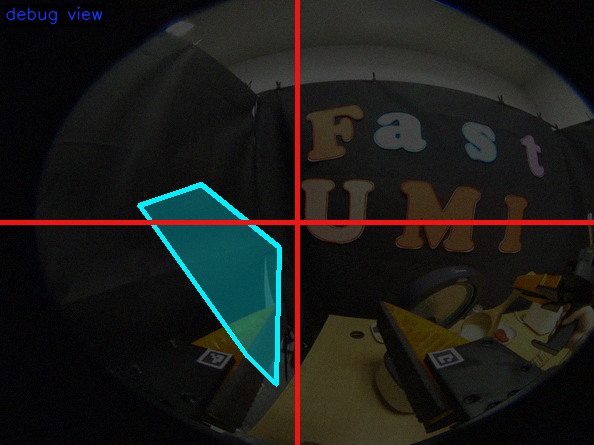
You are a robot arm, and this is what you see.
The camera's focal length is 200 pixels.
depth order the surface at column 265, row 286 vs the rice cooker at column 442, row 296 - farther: The surface at column 265, row 286
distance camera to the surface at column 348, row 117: 0.787 m
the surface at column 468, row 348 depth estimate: 0.047 m
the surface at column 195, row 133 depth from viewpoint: 0.589 m
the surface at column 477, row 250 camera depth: 0.575 m
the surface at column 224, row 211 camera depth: 0.753 m
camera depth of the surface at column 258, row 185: 0.975 m
